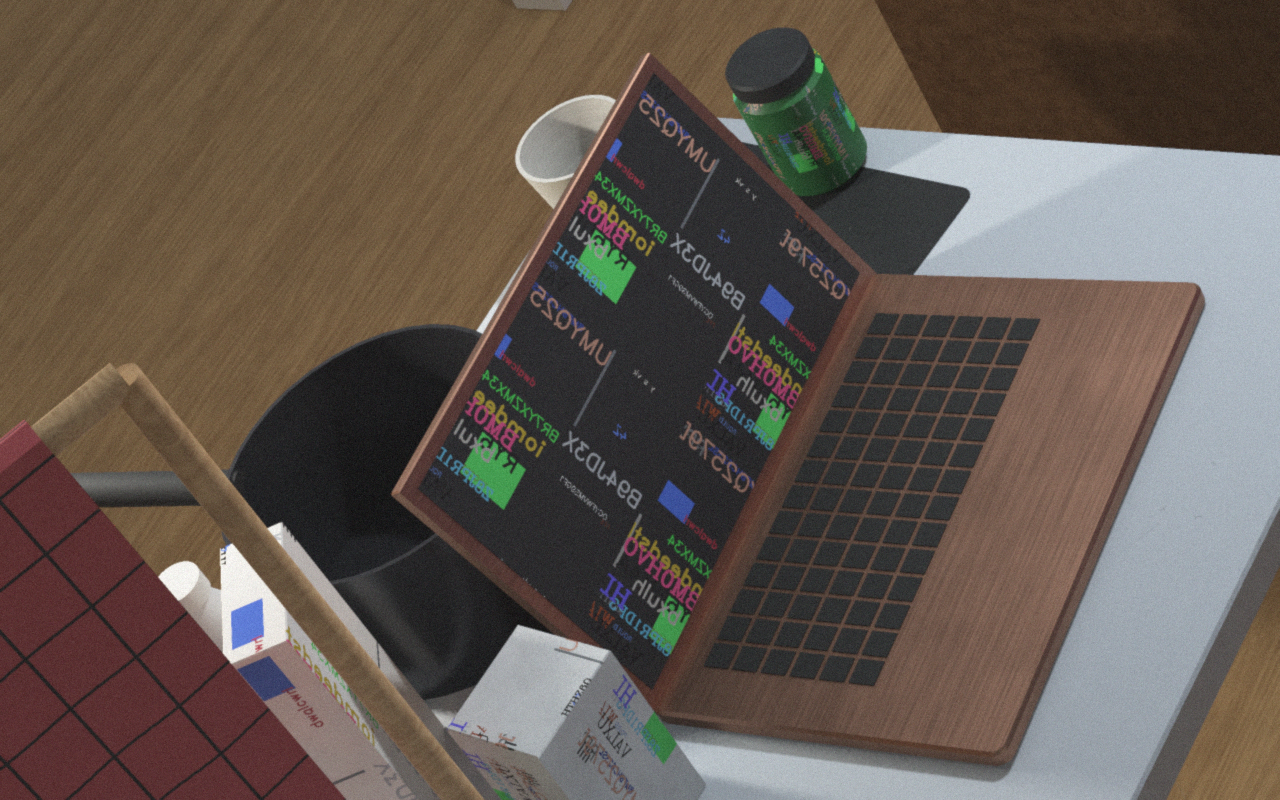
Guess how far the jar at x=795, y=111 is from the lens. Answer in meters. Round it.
2.0 meters.
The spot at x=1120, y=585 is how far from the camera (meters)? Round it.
1.7 meters.
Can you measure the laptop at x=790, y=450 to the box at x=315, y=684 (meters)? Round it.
0.3 meters.
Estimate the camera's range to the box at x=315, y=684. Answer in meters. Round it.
1.7 meters.
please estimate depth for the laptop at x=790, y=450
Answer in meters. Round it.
1.9 meters.
